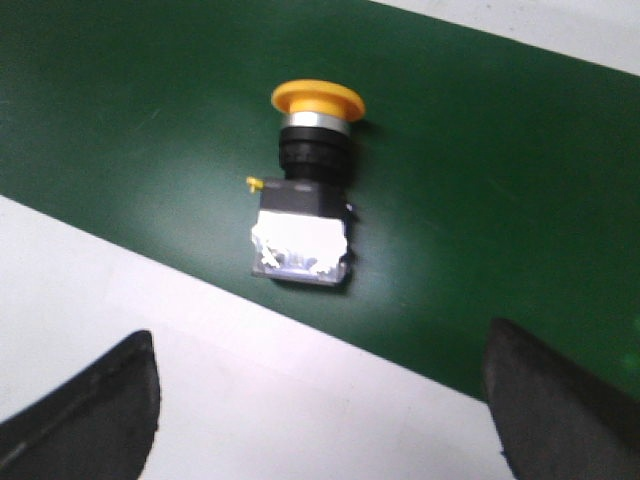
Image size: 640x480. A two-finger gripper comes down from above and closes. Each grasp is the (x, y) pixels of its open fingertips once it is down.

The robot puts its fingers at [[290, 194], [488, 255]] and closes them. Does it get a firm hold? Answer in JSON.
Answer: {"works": false, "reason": "finger_hits_object"}

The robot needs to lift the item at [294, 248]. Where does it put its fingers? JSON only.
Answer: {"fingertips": [[231, 251], [387, 118]]}

